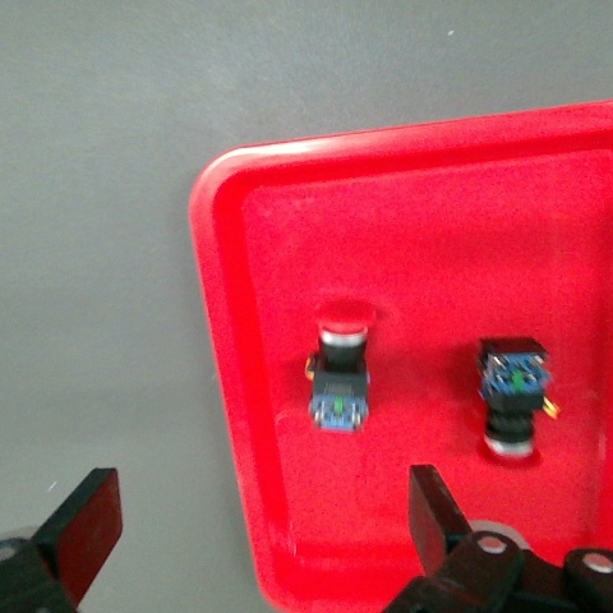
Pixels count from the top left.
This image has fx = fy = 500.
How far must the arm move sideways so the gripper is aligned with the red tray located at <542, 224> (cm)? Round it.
Right 15 centimeters
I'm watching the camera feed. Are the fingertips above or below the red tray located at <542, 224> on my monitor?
Below
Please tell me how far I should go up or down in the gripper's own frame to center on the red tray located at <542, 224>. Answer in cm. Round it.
Up 10 centimeters
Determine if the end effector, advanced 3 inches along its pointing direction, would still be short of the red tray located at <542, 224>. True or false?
True
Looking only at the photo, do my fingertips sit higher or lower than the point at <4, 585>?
Higher
